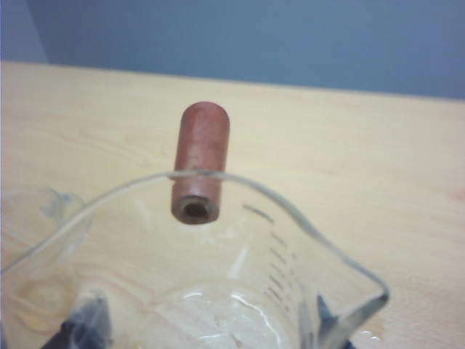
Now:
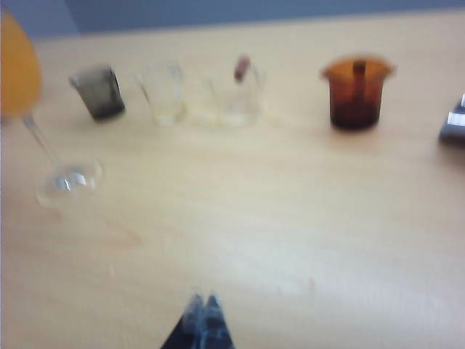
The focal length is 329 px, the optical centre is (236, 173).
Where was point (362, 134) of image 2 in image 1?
out of view
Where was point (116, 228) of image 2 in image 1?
out of view
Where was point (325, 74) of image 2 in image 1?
out of view
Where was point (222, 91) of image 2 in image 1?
[180, 258]
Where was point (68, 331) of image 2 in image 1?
out of view
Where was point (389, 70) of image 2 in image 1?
out of view
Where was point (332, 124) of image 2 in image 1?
out of view
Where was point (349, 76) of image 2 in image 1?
out of view
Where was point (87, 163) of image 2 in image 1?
out of view
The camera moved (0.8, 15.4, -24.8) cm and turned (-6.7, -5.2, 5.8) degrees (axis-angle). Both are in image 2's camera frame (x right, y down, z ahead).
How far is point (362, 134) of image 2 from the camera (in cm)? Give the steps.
Same point in image 1: out of view, so can't triangulate
Estimated depth ≈ 34.2 cm
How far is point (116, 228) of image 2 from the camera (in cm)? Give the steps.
Same point in image 1: out of view, so can't triangulate
Estimated depth ≈ 30.2 cm
